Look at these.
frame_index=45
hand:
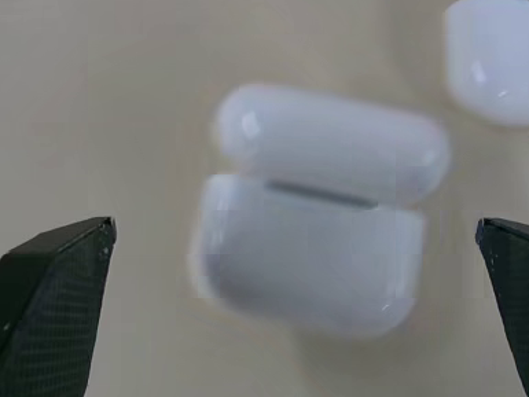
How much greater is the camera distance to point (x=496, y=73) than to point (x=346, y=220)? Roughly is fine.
Roughly 21 millimetres.

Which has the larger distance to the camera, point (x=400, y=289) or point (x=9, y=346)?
Point (x=400, y=289).

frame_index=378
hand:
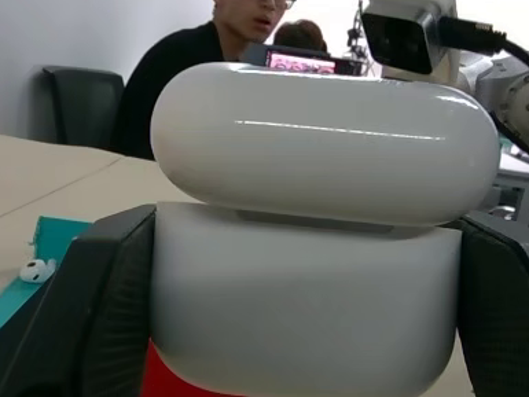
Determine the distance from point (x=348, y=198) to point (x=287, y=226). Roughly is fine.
Roughly 11 millimetres.

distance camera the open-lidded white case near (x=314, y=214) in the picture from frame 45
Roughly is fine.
Roughly 109 millimetres.

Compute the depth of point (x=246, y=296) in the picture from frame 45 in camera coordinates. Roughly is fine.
Roughly 106 millimetres.

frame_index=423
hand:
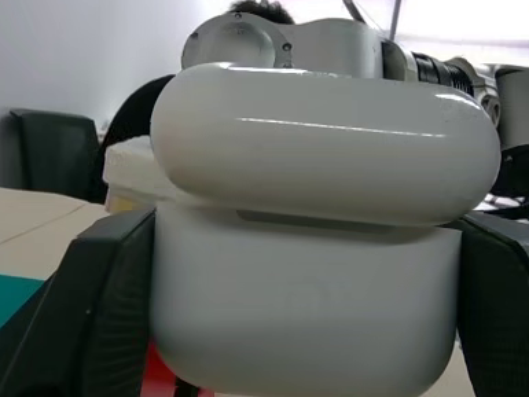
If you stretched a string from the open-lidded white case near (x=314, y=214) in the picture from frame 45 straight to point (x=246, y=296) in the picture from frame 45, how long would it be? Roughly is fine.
Roughly 21 millimetres.

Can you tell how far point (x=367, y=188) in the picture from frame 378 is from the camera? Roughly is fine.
Roughly 80 millimetres.

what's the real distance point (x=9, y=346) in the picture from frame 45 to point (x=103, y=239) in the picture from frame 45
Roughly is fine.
Roughly 38 millimetres.

